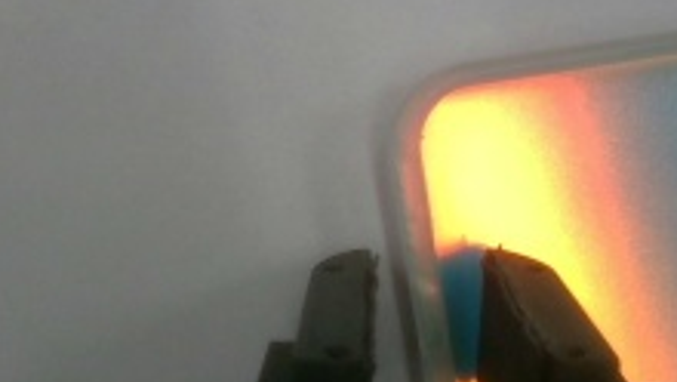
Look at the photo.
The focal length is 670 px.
spatial distance the surface at (589, 38) to the surface at (72, 217) (millimetres) ... 91
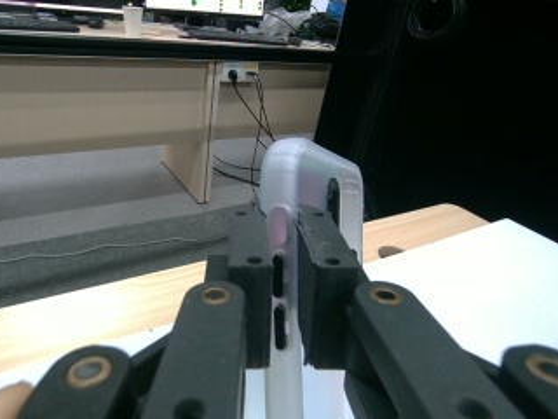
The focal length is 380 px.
spatial distance the surface at (447, 185) to the desks seen at (53, 96) (millimetres) ... 1393
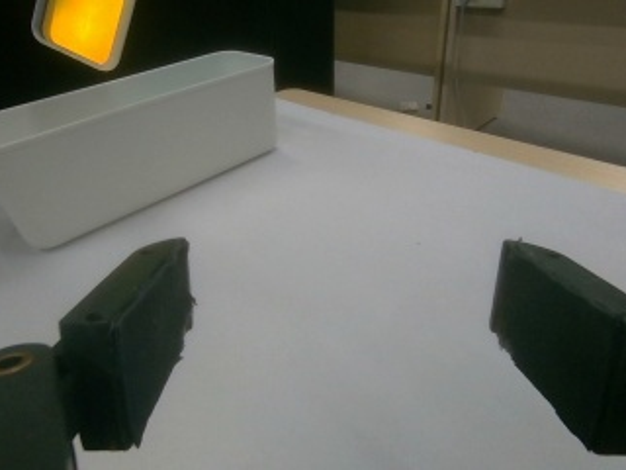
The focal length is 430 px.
spatial distance the surface at (405, 81) to the bin seen at (124, 138) (millimetres) ... 1771
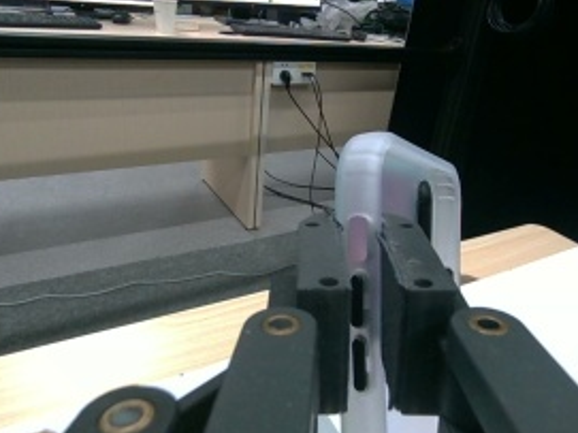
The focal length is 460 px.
spatial distance the surface at (340, 33) to the translucent case seen at (399, 193) (millimetres) ... 1801
